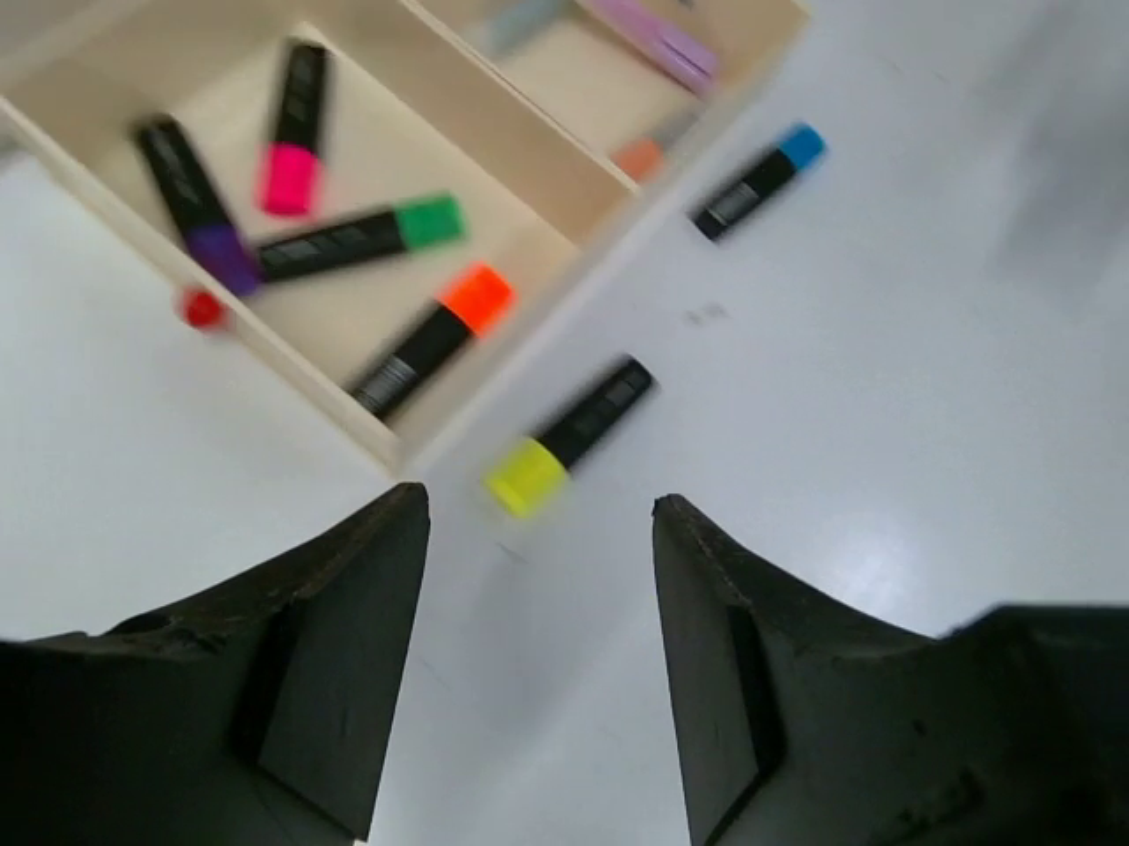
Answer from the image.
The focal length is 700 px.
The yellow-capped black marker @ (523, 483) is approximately 2.4 cm in width.
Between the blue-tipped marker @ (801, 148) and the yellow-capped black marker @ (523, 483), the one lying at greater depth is the blue-tipped marker.
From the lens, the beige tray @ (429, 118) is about 38.4 cm away.
